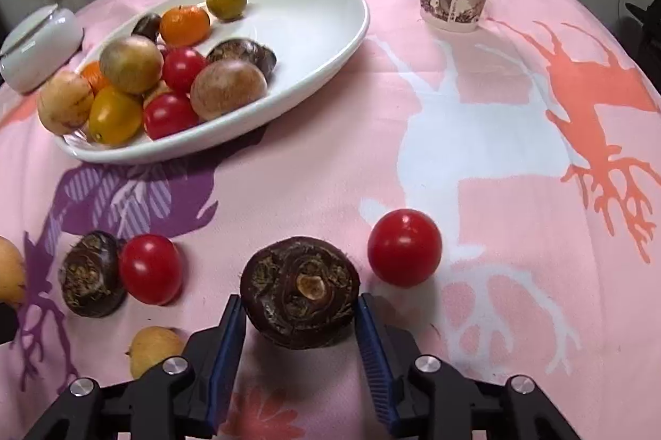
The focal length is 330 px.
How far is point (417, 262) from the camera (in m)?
0.11
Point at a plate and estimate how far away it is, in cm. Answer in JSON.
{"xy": [313, 20], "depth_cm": 23.2}
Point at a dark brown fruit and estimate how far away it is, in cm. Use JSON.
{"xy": [299, 289], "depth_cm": 10.8}
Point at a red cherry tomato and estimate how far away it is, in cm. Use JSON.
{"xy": [406, 243], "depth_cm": 11.4}
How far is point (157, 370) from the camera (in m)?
0.07
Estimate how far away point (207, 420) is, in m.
0.06
